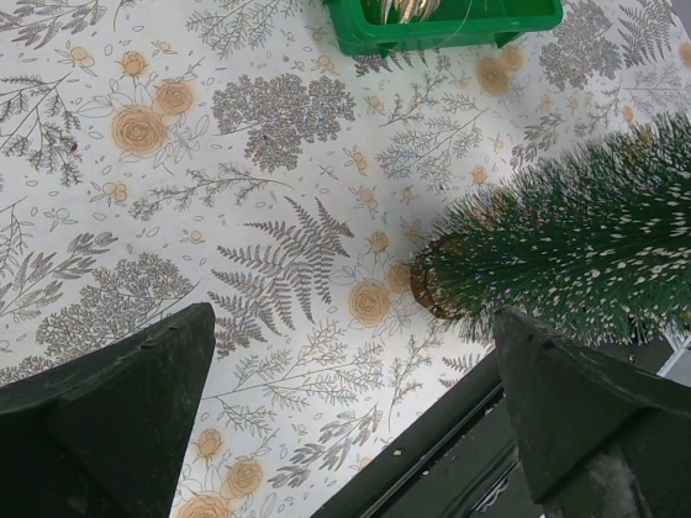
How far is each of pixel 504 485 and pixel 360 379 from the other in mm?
183

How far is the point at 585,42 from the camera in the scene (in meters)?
0.585

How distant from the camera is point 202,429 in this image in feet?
1.216

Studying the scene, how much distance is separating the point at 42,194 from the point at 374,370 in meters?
0.296

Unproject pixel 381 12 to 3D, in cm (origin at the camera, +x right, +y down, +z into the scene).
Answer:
(3.2, -21.7, 41.9)

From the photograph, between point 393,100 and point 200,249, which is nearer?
point 200,249

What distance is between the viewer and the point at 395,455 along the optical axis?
429 millimetres

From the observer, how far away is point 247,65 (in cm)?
41.9

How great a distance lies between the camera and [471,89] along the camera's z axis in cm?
50.8

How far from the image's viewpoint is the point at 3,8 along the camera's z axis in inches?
13.96

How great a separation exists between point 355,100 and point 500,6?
0.745ft

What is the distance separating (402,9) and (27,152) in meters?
0.321

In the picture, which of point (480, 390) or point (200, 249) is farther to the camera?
point (480, 390)

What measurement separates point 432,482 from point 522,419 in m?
0.356

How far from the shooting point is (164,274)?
374 mm

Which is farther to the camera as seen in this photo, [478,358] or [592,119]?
[592,119]

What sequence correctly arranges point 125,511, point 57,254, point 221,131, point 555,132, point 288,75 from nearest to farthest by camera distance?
1. point 125,511
2. point 57,254
3. point 221,131
4. point 288,75
5. point 555,132

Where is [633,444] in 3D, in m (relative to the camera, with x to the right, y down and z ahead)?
(0.045, 0.029, 0.073)

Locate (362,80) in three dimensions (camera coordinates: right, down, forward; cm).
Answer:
(1.6, -17.1, 45.9)

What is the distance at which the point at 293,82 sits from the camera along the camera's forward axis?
0.433 m

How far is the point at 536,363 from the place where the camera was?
11.2 centimetres

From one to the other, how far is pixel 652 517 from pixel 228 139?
0.390 m

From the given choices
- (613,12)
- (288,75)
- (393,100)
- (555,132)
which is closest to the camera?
(288,75)
